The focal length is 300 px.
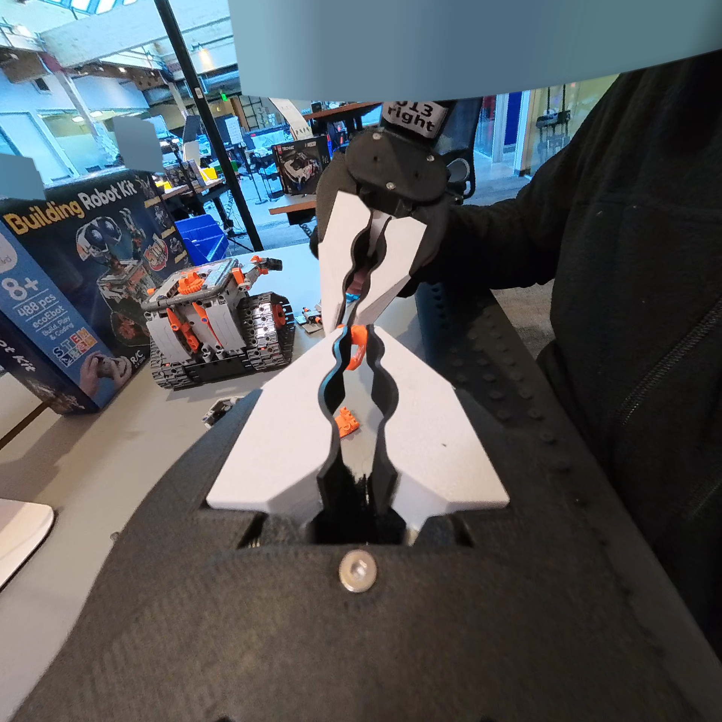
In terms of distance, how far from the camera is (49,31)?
15.184 ft

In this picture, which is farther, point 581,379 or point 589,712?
point 581,379

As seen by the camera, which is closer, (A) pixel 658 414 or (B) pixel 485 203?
(A) pixel 658 414

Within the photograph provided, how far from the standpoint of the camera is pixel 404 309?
0.430 metres

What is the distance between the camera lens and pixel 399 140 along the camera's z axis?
21.1 cm

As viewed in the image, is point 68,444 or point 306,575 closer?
point 306,575

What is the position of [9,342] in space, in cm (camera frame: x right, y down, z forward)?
(-35.2, -1.9, 30.3)

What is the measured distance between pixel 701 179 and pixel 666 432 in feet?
0.421

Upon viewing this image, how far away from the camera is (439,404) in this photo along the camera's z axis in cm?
8.9

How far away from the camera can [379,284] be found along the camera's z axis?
0.185m

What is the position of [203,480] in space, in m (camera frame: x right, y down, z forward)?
(-0.035, 0.027, 0.068)

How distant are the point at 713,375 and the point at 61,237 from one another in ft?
1.835

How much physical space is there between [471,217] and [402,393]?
350 mm

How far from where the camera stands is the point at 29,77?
492.9 cm

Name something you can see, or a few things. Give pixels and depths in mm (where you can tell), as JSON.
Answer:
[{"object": "tracked robot model", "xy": [219, 320], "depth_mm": 318}, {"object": "kit box", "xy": [78, 281], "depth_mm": 357}, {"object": "table", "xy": [117, 449], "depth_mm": 320}, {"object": "orange bracket", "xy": [356, 348]}]

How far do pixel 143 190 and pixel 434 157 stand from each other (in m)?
0.479

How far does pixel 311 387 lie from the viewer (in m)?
0.095

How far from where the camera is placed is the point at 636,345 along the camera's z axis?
0.177 meters
